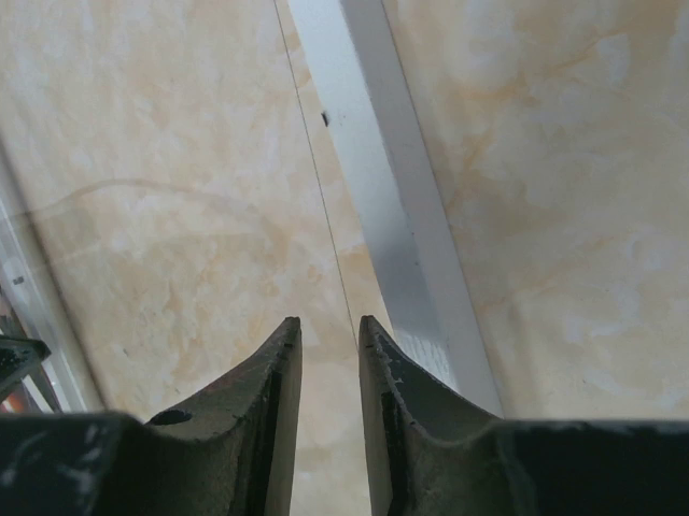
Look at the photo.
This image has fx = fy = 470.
the point at (102, 278) or the point at (31, 396) nearer to camera
=> The point at (102, 278)
the point at (271, 303) or the point at (619, 56) nearer to camera
=> The point at (619, 56)
If you measured straight from the point at (619, 56) to the point at (635, 366) with a ruler, what would you get?
=> About 8.8 cm
How far off is the point at (474, 114) from whoever took this picture?
=> About 14.5 cm
What's the camera's distance to the point at (635, 366)?
=> About 13.8 cm
Depth of the point at (684, 392) from the viewer?
=> About 13.3 cm
